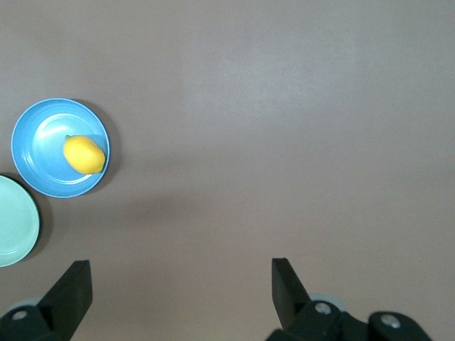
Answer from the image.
Should a claim that the lemon takes up more space than the blue plate at <40, 129> be corrected?
A. no
B. yes
B
Does the right side of the frame lie nearer to the lemon than the left side does?
A. no
B. yes
A
If you read the photo like a line of English text, does the blue plate at <40, 129> come after or before the middle?
A. after
B. before
B
Is it a mistake to think the blue plate at <40, 129> is smaller in real life than the lemon?
A. no
B. yes
B
Pulling the blue plate at <40, 129> toward the side edge of the photo it's closest to: right or left?
A. left
B. right
A
